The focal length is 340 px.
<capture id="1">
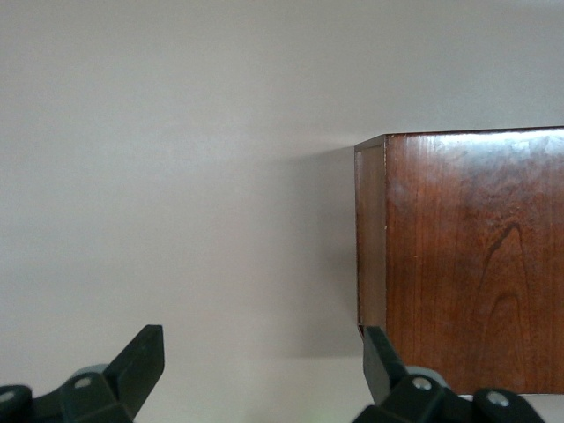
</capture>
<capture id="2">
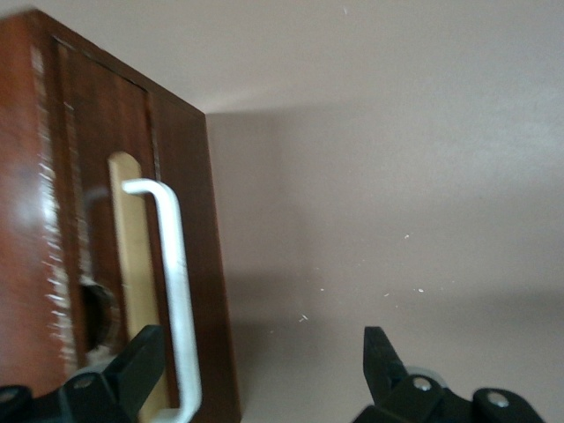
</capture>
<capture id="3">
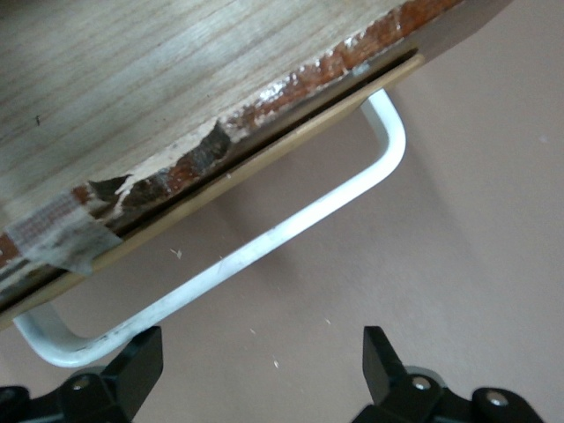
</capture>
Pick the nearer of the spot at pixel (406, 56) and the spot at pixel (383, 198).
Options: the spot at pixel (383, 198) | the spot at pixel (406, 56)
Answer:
the spot at pixel (406, 56)
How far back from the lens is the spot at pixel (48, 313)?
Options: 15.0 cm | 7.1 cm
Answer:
15.0 cm
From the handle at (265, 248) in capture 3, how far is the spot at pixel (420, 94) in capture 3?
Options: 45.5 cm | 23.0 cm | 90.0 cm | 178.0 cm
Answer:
23.0 cm
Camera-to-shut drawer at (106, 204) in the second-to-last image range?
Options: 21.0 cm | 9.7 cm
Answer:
21.0 cm
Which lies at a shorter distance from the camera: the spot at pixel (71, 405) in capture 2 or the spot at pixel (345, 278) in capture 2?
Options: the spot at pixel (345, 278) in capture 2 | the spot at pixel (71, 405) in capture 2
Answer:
the spot at pixel (71, 405) in capture 2
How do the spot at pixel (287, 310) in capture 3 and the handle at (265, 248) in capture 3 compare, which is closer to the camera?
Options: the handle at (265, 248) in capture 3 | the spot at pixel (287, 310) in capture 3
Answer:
the handle at (265, 248) in capture 3
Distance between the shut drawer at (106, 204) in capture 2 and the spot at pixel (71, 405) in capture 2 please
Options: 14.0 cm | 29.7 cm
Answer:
14.0 cm
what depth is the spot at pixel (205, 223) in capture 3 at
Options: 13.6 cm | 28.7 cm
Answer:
28.7 cm
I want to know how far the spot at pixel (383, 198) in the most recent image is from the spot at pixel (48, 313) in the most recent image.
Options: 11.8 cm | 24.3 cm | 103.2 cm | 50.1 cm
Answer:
24.3 cm
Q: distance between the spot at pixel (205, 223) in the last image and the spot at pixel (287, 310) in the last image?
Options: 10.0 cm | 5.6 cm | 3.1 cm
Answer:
10.0 cm
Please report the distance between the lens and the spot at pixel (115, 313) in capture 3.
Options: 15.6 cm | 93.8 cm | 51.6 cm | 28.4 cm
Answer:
28.4 cm
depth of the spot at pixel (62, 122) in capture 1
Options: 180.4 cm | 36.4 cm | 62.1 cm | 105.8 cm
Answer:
62.1 cm
